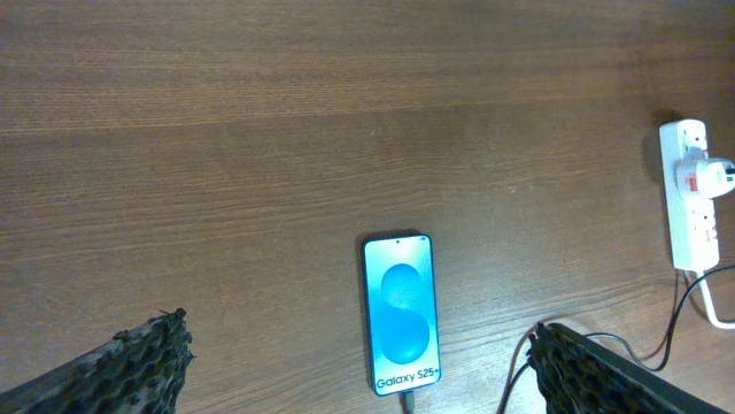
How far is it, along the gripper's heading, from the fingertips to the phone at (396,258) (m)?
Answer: I'd say 0.246 meters.
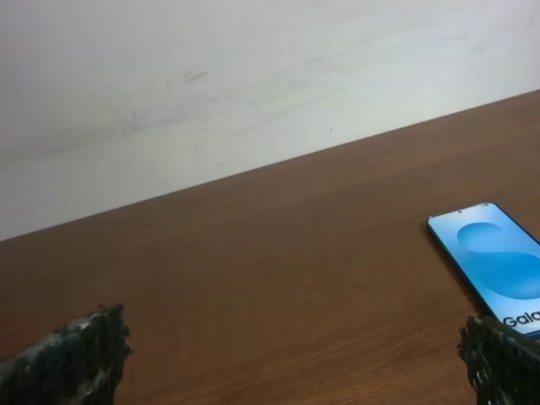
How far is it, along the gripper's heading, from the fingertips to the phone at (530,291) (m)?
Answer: I'd say 0.153 meters.
